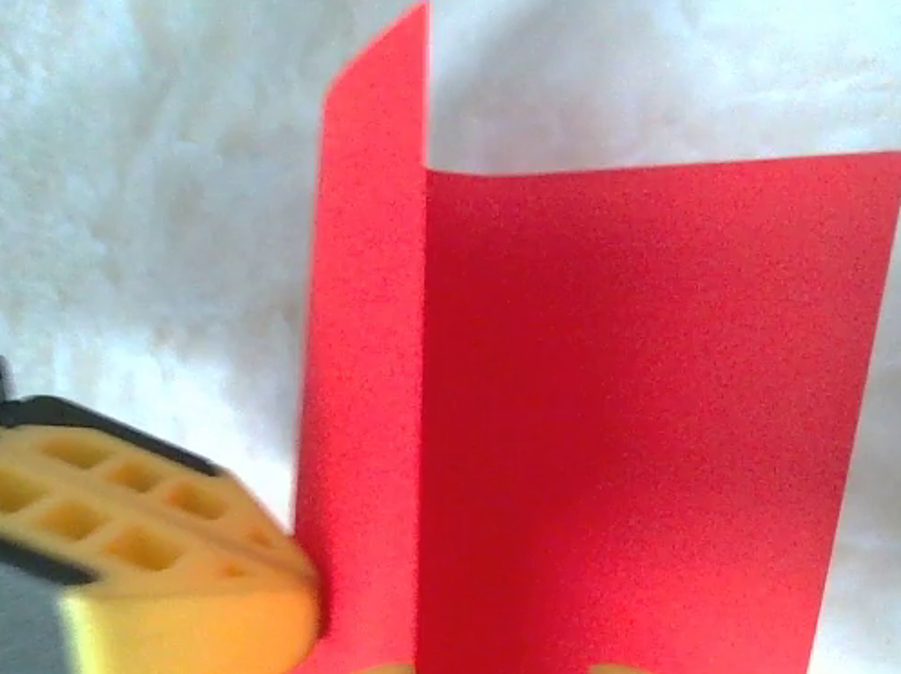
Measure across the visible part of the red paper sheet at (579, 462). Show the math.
Real size ~ 9.6 cm
Opposite edges: (305, 409), (836, 513)
Size in the image = sqrt((836 - 305)**2 + (513 - 409)**2) = 541 px
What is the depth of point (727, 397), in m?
0.130
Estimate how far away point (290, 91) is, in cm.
22.7
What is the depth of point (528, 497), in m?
0.159
